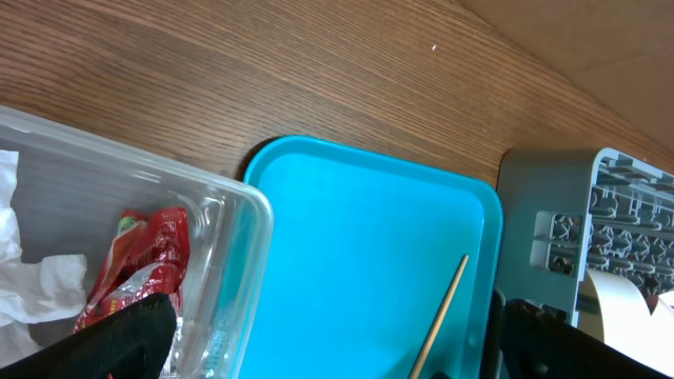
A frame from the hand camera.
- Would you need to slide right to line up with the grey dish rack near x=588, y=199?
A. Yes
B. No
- A
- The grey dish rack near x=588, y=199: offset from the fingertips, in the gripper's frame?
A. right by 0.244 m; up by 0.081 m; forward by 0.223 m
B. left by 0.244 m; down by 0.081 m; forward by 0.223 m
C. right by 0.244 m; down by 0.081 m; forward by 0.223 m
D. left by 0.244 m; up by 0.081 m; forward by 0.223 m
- C
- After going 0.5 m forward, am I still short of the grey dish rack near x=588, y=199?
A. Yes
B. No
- B
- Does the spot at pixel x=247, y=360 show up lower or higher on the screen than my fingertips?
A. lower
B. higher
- A
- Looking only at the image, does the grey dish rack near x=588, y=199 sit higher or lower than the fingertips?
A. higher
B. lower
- A
